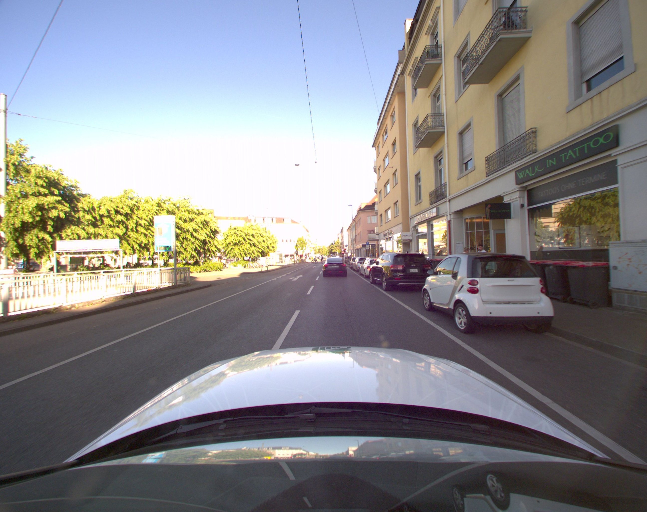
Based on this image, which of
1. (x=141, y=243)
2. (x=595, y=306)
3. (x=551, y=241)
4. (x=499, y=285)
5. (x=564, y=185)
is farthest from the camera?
(x=141, y=243)

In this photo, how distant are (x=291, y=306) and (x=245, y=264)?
2976 centimetres

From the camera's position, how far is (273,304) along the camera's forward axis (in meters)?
7.80

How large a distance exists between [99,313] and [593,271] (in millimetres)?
13858

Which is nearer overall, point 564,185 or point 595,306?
point 595,306

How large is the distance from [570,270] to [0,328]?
45.6ft

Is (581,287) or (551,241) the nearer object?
(581,287)

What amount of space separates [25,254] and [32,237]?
120 cm

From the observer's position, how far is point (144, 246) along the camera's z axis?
20780 mm

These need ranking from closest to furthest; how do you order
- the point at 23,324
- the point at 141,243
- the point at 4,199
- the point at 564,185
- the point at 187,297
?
the point at 23,324, the point at 564,185, the point at 187,297, the point at 4,199, the point at 141,243

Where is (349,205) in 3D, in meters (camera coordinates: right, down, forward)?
(3.04, -6.81, 34.13)

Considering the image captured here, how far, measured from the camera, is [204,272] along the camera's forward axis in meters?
27.7

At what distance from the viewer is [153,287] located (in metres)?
11.6

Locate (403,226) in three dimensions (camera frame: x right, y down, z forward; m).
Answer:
(7.17, -2.63, 22.90)

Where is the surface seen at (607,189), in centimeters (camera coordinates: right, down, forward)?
(705, -163, 611)

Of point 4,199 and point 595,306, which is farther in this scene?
point 4,199

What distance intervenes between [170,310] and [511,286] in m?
8.96

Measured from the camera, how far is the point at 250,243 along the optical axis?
3534 cm

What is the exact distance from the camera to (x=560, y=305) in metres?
6.06

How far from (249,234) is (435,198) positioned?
28564 mm

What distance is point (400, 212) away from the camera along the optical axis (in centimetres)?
2351

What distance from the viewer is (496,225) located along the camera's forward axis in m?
12.4

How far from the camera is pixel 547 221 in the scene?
33.4ft
